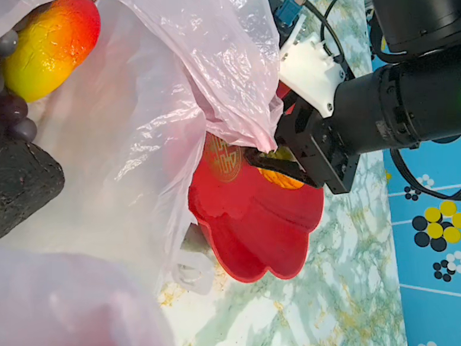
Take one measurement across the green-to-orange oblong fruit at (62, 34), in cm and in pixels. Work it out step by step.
Physical size ≈ 7.6 cm
Opposite edges: (10, 89), (93, 3)
Apparent size = √((93 - 10)² + (89 - 3)²) = 120 px
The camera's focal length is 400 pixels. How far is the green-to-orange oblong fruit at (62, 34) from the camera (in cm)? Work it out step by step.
Distance = focal length × physical size / apparent size = 400 × 7.6 / 120 = 25.3 cm
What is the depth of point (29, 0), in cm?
21.7
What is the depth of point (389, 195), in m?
0.830
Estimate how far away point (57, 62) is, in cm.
25.5
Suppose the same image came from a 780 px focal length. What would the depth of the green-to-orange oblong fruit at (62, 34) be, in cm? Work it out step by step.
Distance = focal length × physical size / apparent size = 780 × 7.6 / 120 = 49.4 cm
